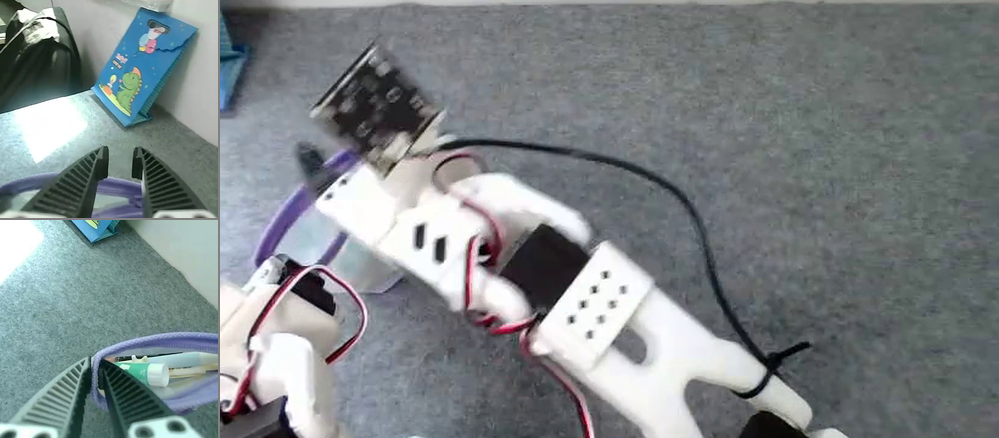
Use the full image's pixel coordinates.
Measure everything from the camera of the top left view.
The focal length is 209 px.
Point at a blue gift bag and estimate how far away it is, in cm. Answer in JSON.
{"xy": [144, 65], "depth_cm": 50.2}
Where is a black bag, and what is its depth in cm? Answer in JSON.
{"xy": [28, 55], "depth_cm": 68.7}
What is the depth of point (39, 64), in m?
0.69
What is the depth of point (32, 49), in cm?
66.9
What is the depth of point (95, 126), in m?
0.51
